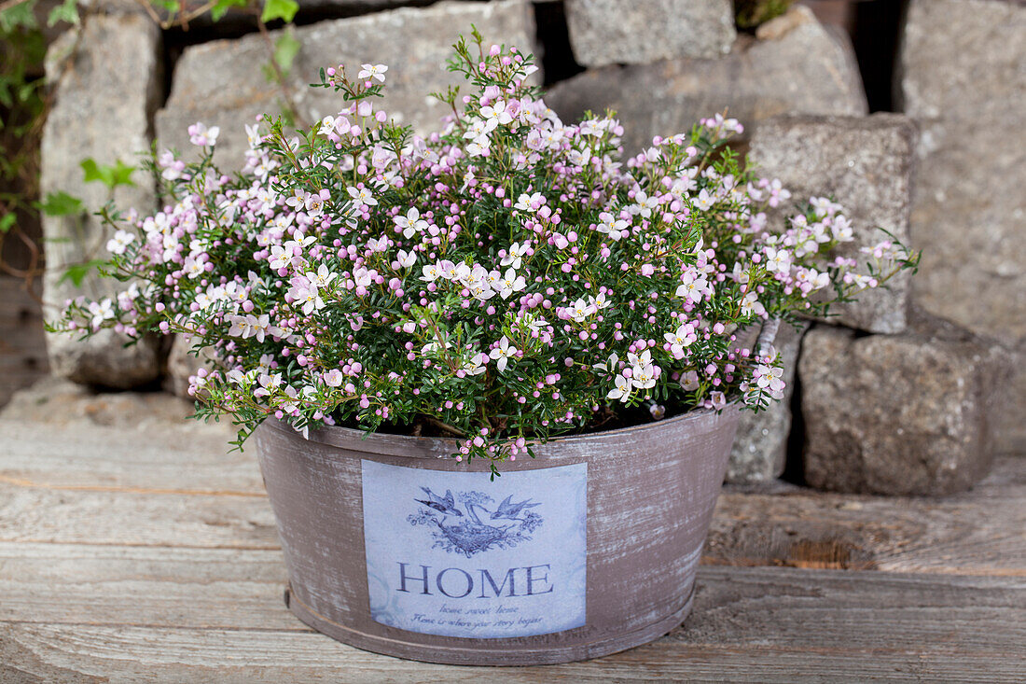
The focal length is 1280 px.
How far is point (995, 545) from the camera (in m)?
0.845
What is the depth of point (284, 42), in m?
0.994
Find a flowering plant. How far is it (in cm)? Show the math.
Location: (478, 266)
Endpoints: (72, 303), (909, 266)
Size in the image = √((909 − 72)² + (303 − 266)²) = 838 px
True size ≈ 44.0 cm
Depth = focal length × true size ÷ size in the image = 1280 × 44.0 ÷ 838 = 67.2 cm
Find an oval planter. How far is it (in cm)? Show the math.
Location: (495, 538)
Endpoints: (283, 547), (705, 534)
Size in the image = √((705 − 283)² + (547 − 534)²) = 422 px
True size ≈ 23.1 cm
Depth = focal length × true size ÷ size in the image = 1280 × 23.1 ÷ 422 = 70.1 cm
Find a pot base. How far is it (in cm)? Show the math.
Location: (485, 653)
Endpoints: (288, 607), (676, 625)
Size in the image = √((676 − 288)² + (625 − 607)²) = 388 px
True size ≈ 21.8 cm
Depth = focal length × true size ÷ size in the image = 1280 × 21.8 ÷ 388 = 71.9 cm
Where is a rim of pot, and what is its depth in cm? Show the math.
Location: (450, 445)
Endpoints: (269, 425), (737, 408)
Size in the image = √((737 − 269)² + (425 − 408)²) = 468 px
True size ≈ 24.5 cm
Depth = focal length × true size ÷ size in the image = 1280 × 24.5 ÷ 468 = 67.0 cm
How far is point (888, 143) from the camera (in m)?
0.892
